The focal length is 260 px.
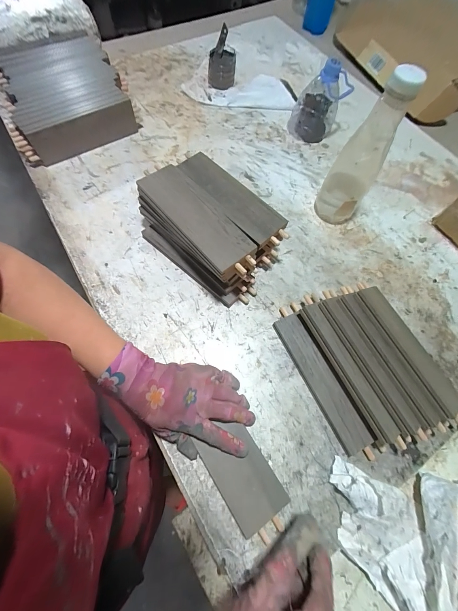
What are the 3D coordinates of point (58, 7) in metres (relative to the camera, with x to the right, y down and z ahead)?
(-0.417, -0.730, 0.642)

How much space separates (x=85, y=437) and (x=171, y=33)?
1074 mm

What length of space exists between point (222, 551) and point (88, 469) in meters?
0.22

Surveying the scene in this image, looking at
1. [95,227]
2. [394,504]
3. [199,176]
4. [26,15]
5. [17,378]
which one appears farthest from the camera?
[26,15]

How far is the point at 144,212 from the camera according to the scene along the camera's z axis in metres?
0.45

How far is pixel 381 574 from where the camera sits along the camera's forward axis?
0.32 metres

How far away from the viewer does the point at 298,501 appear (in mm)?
330

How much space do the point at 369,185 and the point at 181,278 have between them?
13.44 inches

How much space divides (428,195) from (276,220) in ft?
1.24

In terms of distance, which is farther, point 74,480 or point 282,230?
point 282,230

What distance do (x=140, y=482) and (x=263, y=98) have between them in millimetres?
801

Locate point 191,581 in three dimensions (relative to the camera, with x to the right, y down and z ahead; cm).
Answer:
(-15.7, 114.5, 108.7)

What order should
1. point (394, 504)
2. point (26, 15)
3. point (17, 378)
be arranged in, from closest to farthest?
point (17, 378) → point (394, 504) → point (26, 15)

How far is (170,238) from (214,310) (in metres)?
0.14

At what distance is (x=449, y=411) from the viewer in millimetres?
350

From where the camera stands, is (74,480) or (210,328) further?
(210,328)

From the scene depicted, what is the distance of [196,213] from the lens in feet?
1.27

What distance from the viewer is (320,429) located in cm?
36.4

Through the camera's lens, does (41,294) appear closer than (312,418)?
Yes

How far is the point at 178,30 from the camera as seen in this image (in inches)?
30.49

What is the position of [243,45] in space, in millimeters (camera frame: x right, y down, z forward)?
(39, -713, 717)

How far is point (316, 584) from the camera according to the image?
0.798 feet

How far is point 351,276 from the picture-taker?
0.46 meters
